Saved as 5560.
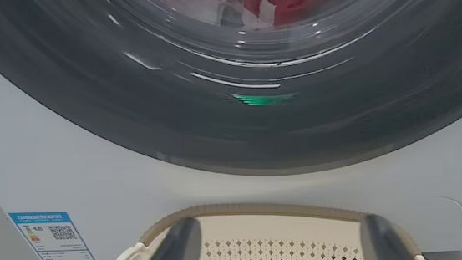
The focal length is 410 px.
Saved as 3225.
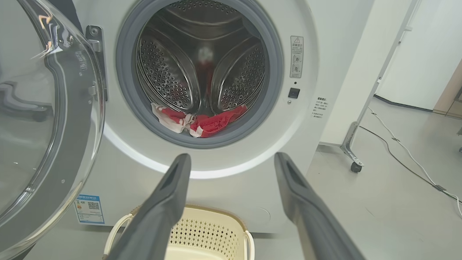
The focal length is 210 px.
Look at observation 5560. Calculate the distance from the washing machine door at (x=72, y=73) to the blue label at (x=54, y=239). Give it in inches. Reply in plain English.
9.7 in or so.
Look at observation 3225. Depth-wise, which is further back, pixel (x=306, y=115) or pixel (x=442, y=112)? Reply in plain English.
I'd go with pixel (x=442, y=112).
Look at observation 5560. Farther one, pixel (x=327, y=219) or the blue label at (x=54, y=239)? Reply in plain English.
The blue label at (x=54, y=239) is further away.
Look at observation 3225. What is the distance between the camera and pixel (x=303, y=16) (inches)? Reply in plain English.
14.4 in, roughly.
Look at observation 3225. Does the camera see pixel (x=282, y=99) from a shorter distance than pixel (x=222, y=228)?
yes
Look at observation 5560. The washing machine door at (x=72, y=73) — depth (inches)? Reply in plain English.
11.9 in from the camera.
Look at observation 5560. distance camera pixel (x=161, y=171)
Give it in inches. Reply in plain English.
Roughly 15.6 in from the viewpoint.
